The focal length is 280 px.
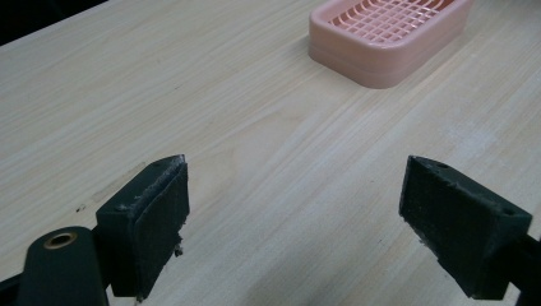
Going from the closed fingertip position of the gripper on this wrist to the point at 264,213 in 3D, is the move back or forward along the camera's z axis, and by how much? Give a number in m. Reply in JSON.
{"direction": "forward", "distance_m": 0.047}

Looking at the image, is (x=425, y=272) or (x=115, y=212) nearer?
(x=115, y=212)

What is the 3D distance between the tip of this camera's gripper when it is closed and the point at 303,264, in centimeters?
5.7

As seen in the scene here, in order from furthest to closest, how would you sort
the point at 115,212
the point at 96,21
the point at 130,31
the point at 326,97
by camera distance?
the point at 96,21
the point at 130,31
the point at 326,97
the point at 115,212

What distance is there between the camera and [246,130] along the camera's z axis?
20.0cm

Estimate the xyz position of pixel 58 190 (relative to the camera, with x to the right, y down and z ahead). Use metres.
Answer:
(-0.148, 0.026, 0.191)

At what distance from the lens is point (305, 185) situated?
0.168m

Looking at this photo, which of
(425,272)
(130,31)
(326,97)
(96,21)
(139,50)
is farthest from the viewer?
(96,21)

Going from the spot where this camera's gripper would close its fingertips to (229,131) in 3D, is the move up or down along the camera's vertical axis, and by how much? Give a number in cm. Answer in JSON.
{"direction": "up", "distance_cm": 2.3}

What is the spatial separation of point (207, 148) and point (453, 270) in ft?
0.515

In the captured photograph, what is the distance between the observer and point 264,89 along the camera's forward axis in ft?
0.734

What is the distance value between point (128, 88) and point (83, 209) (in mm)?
119

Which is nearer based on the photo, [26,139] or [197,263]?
[197,263]

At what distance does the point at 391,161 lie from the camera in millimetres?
170

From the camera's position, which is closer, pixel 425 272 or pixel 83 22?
pixel 425 272

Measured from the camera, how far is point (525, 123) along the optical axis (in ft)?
0.569

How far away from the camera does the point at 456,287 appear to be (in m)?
0.127

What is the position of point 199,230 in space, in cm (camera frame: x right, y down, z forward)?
(-4.1, 4.4, 16.0)

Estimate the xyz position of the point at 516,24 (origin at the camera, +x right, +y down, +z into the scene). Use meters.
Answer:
(0.206, -0.108, 0.232)

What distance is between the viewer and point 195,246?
0.154 metres

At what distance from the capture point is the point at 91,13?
35.5 centimetres

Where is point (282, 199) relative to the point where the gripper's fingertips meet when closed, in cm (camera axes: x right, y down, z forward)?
(-0.3, 2.0, 5.1)

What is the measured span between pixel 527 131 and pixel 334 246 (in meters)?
0.142

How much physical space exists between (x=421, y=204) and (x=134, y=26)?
352mm

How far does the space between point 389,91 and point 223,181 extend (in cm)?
13.7

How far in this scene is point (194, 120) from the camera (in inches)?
8.39
